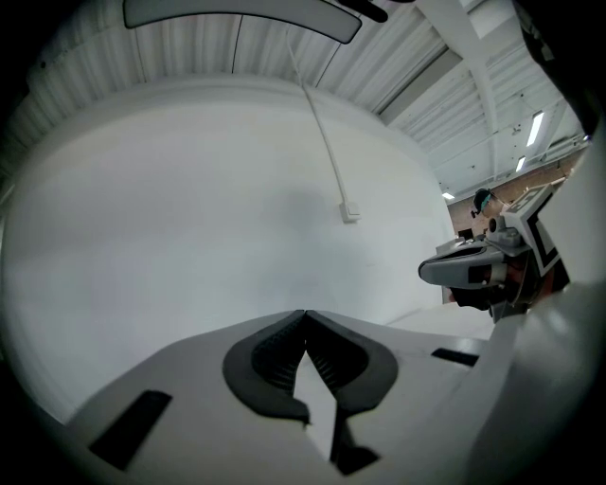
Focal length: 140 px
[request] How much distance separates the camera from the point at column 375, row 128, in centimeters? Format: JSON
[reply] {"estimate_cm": 106.0}
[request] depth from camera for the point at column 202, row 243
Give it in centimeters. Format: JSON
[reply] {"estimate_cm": 41.1}
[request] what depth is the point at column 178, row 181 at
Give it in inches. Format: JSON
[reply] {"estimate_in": 16.1}
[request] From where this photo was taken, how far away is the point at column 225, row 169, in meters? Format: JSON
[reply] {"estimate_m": 0.486}
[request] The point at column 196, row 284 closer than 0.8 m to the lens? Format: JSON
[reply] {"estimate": true}
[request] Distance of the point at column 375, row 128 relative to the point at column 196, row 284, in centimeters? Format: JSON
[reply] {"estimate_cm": 172.4}
